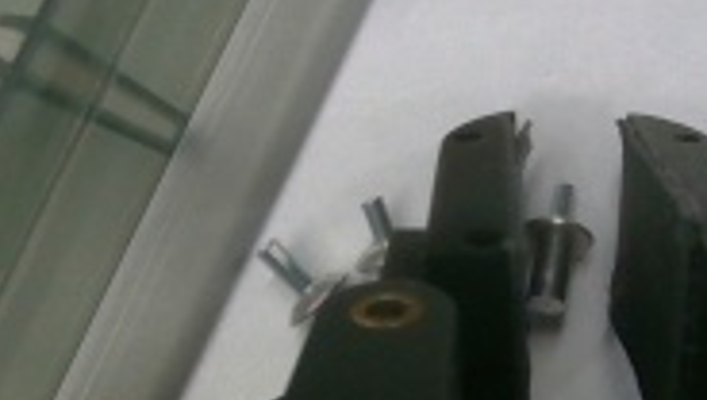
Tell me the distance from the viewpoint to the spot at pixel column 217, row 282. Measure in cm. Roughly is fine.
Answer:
11 centimetres
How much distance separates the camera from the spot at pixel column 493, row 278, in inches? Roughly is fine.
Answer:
3 inches
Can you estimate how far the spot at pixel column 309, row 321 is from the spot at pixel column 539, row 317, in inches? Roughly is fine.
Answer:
1 inch
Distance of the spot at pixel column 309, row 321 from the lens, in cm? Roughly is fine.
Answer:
11 centimetres
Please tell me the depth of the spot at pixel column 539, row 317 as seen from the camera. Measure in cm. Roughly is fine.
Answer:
10 centimetres
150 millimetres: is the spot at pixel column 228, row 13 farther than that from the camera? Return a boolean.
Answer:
false
